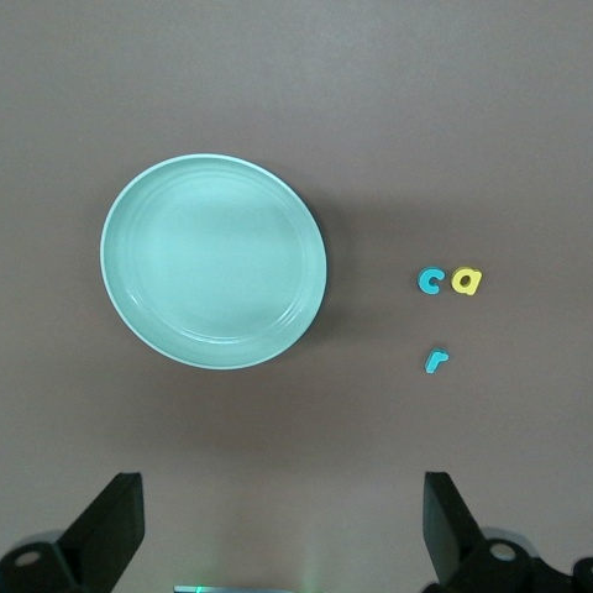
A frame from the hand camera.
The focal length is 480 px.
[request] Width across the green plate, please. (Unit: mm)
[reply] 196 mm
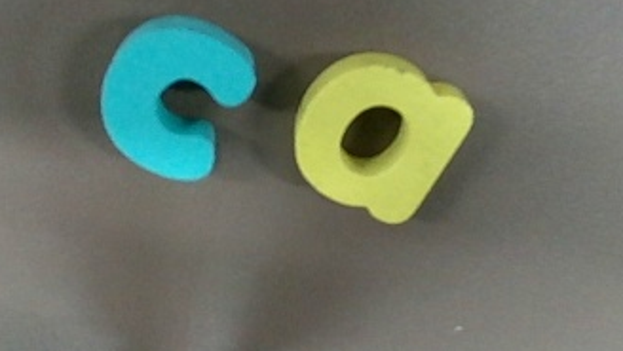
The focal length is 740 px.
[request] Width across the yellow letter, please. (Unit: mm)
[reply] 26 mm
